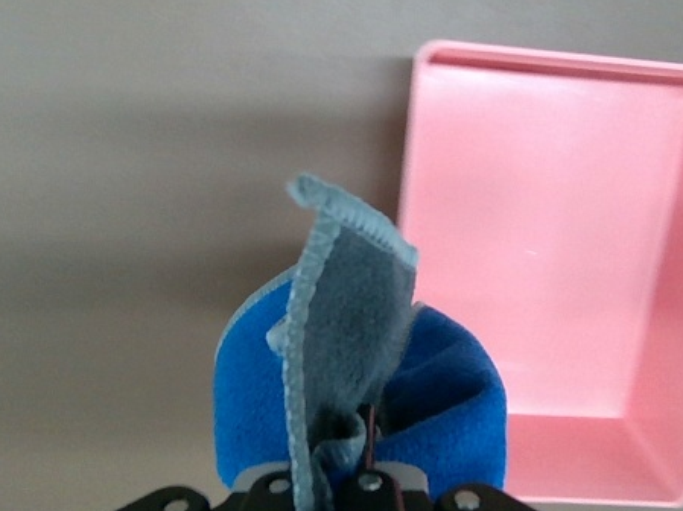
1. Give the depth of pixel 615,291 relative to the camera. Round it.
49 cm
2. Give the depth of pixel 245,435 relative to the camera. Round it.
16 cm
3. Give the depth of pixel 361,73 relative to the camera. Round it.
44 cm
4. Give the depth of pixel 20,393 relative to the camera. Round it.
53 cm
